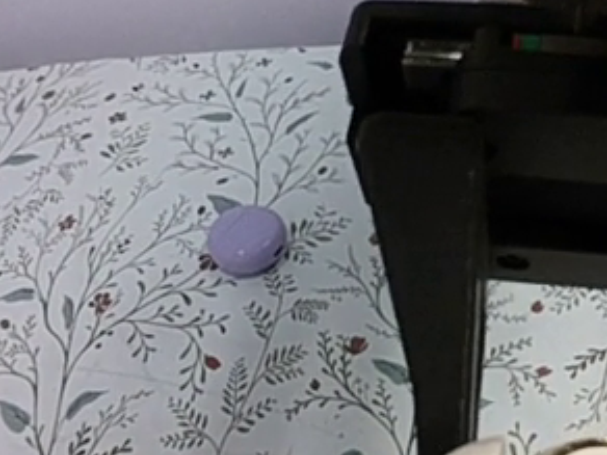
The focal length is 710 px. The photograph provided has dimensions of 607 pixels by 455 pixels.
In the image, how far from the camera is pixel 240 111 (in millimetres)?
561

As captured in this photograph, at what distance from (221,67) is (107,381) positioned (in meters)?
0.327

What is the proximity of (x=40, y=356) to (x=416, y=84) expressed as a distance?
34.9 cm

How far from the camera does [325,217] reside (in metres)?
0.456

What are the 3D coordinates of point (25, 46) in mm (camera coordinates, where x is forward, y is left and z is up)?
(749, 318, 200)

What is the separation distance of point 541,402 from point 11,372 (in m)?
0.303

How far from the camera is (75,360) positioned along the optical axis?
0.401 meters

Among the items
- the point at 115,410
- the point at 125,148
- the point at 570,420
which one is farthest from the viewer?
the point at 125,148

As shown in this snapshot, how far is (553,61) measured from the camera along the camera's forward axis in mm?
114

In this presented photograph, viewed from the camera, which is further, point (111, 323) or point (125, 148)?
point (125, 148)

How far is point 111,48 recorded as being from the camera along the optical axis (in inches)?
28.74

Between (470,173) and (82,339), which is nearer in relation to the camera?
(470,173)

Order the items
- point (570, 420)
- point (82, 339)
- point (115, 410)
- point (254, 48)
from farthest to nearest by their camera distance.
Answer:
point (254, 48) > point (82, 339) > point (115, 410) > point (570, 420)

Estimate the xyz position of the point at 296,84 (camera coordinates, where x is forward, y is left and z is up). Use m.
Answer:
(0.579, 0.007, 0.118)

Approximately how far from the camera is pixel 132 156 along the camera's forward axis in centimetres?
53.9

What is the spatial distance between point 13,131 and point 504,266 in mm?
550

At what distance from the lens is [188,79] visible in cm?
61.2

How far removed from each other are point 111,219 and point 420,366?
409mm

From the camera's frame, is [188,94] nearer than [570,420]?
No

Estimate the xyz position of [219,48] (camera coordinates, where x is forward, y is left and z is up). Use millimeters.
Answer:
(706, 89, 180)

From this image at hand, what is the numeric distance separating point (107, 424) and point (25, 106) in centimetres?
37.6

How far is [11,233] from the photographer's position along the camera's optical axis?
1.629 ft

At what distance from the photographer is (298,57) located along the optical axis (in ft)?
2.013
